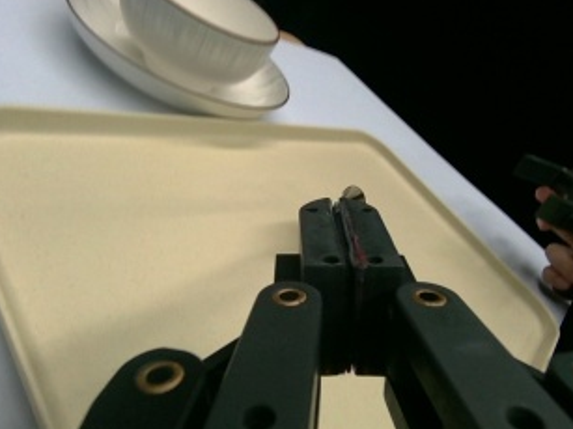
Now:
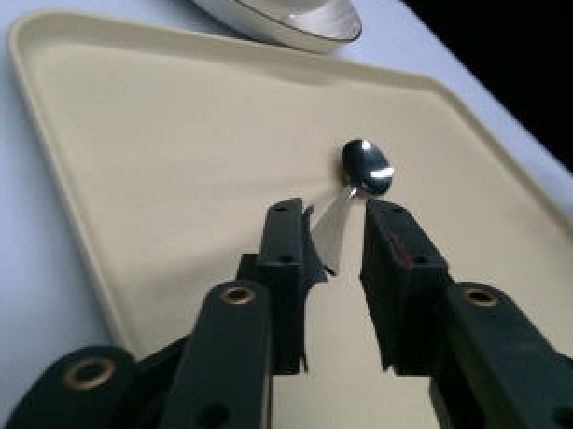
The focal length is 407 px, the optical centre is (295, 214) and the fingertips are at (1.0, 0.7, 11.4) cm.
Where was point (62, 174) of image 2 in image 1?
out of view
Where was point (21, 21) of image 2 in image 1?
out of view
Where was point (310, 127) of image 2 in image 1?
[243, 190]
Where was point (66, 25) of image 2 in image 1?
out of view
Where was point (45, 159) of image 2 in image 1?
out of view
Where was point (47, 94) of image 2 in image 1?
out of view
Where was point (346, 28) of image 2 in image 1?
[273, 95]
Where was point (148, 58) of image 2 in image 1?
[81, 142]
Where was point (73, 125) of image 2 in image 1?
[3, 214]
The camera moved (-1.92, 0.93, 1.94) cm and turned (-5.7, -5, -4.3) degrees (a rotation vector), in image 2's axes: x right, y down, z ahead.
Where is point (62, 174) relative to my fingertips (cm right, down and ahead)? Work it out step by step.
Same point in image 1: out of view, so can't triangulate
Estimated depth ≈ 13.1 cm
Right of the camera = (x − centre x) × depth / focal length = (62 − 295) × 13.1 / 407 = -7.5 cm
Down from the camera = (y − centre y) × depth / focal length = (174 − 214) × 13.1 / 407 = -1.3 cm
From the fingertips = (right, down, depth) − fingertips = (-7.5, -1.3, 13.1) − (1.0, 0.7, 11.4) = (-8.5, -2.0, 1.7) cm
If I closed now, would that point be between the fingertips? no
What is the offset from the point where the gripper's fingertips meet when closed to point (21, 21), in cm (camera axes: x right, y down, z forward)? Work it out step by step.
Same point in image 1: out of view, so can't triangulate
Estimated depth ≈ 16.1 cm
Right of the camera ≈ -11.0 cm
Down from the camera ≈ -7.8 cm
From the fingertips = (right, down, depth) − fingertips = (-11.0, -7.8, 16.1) − (1.0, 0.7, 11.4) = (-12.0, -8.5, 4.7) cm
If I closed now, would that point be between the fingertips? no
